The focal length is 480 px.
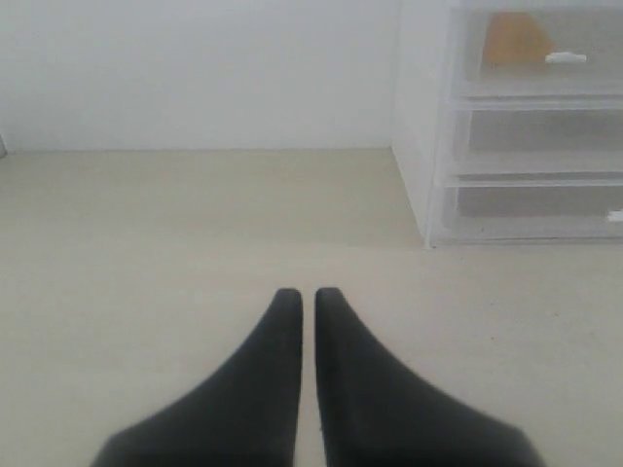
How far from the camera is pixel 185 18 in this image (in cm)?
60.8

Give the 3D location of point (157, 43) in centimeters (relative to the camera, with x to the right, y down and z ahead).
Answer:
(-19.7, -21.8, 62.4)

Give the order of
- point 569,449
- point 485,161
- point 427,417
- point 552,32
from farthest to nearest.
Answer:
point 485,161 → point 552,32 → point 569,449 → point 427,417

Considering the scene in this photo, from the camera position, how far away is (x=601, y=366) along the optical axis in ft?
1.128

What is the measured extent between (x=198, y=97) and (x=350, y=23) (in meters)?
0.227

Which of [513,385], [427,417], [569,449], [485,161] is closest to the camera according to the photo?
[427,417]

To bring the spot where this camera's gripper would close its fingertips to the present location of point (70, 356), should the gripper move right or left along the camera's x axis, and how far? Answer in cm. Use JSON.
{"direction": "left", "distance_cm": 18.1}

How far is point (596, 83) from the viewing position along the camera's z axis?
39.8 cm

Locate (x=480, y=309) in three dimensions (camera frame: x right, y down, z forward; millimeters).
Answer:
(141, 81, 397)

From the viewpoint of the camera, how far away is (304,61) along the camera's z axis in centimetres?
63.1

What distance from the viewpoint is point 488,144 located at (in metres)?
0.436

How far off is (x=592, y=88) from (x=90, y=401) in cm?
45.3

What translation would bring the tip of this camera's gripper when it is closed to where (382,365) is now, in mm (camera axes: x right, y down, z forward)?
(10, -7, -41)

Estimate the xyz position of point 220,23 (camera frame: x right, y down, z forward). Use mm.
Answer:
(-113, -238, 609)

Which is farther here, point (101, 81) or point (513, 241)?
point (101, 81)

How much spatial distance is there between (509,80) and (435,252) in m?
0.169

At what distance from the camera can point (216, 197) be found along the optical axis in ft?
1.881

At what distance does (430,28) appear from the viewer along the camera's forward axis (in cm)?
44.6

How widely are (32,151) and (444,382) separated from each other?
2.157 ft

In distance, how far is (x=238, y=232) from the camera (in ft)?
1.663

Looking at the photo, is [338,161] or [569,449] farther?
[338,161]

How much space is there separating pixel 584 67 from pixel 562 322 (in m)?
0.206

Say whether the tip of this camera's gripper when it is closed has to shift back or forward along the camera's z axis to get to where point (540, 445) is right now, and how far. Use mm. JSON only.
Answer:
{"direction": "forward", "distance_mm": 173}

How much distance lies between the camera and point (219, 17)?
606 mm

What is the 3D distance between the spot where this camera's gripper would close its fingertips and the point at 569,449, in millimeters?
256

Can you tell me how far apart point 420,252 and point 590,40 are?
0.740 ft

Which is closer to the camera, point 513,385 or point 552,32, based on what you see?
point 513,385
